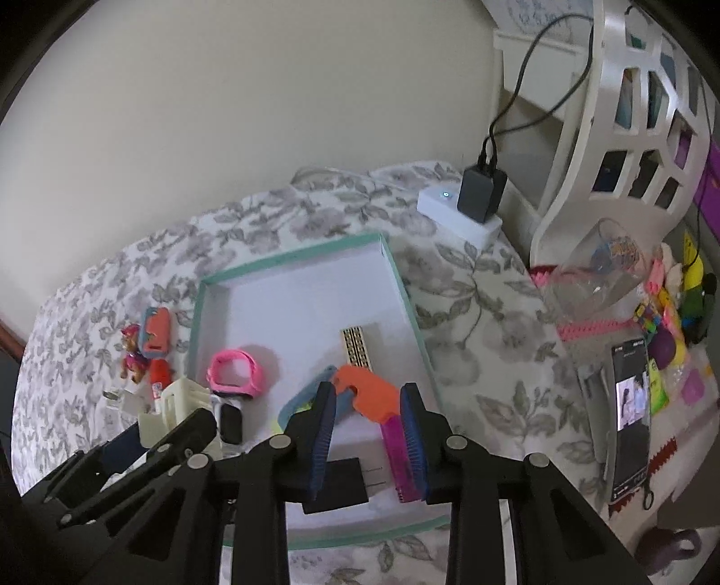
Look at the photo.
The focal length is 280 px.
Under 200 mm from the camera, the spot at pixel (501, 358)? No.
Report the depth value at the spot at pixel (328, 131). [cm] 39.8
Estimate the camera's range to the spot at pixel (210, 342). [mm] 283
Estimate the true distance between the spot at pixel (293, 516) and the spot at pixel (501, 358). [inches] 9.6
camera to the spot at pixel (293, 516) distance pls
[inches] 7.4
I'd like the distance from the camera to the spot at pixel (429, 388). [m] 0.239
